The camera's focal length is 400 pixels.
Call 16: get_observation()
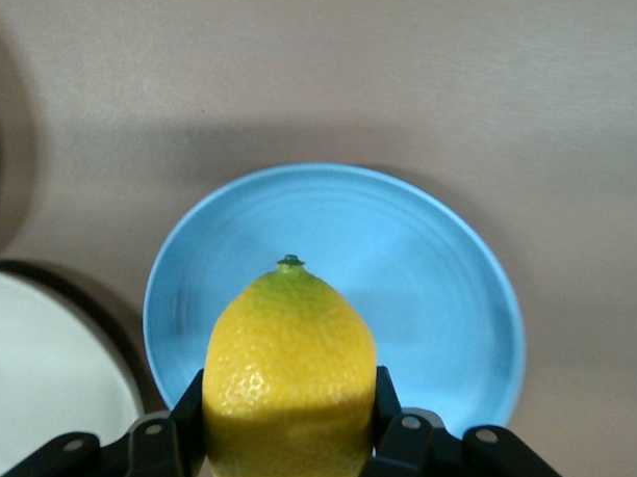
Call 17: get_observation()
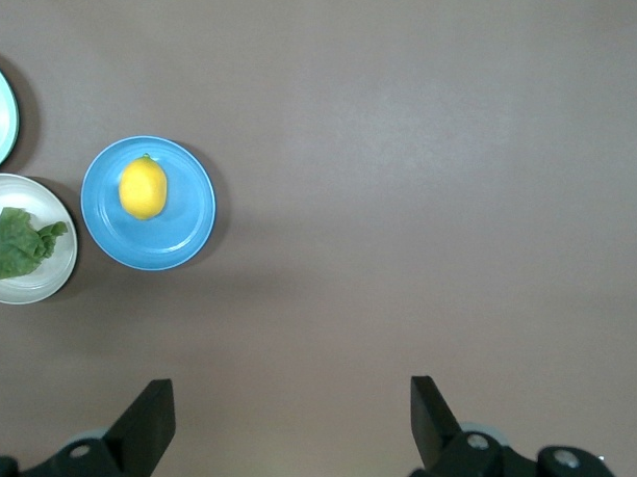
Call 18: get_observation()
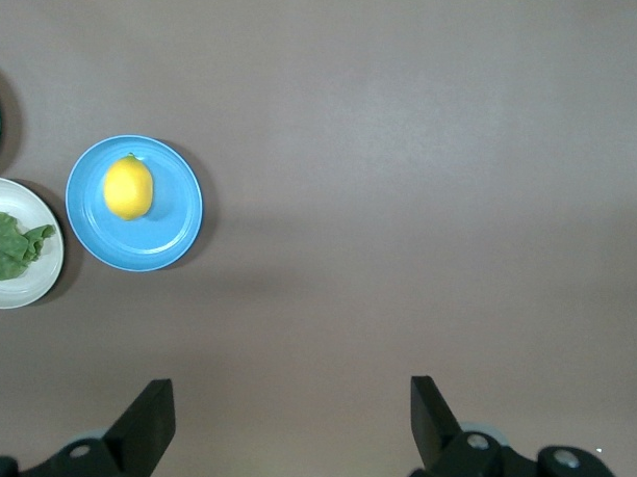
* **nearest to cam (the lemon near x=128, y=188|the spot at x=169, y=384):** spot at x=169, y=384
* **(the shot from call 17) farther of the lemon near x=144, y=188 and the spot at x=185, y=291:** spot at x=185, y=291
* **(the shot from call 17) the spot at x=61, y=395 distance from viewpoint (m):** 0.66
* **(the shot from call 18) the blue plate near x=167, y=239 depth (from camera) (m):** 0.60
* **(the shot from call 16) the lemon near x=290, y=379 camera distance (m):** 0.11
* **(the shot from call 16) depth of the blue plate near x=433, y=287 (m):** 0.20
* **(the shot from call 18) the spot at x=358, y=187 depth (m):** 0.59
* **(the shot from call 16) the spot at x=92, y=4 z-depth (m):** 0.20
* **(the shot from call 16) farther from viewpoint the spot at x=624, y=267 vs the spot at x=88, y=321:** spot at x=88, y=321
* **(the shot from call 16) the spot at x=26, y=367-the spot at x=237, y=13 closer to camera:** spot at x=237, y=13
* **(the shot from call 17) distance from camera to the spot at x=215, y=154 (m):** 0.60
